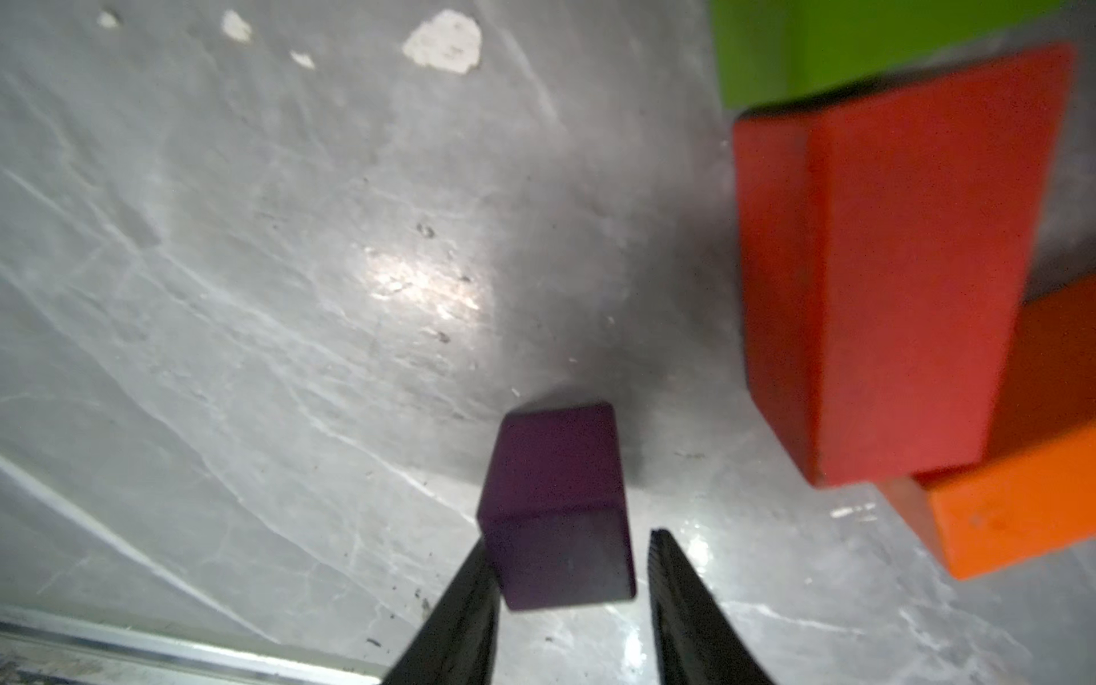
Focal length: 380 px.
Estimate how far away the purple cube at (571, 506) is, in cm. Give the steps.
Physical span ~ 2.9 cm
Edge pixels: (477, 517), (625, 500)
Apparent span = sqrt((625 - 477)**2 + (517 - 500)**2) = 149 px
Depth = focal length * physical span / apparent span = 380 * 2.9 / 149 = 7.4 cm
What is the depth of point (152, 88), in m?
0.07
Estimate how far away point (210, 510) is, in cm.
11.4
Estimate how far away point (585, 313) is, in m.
0.09
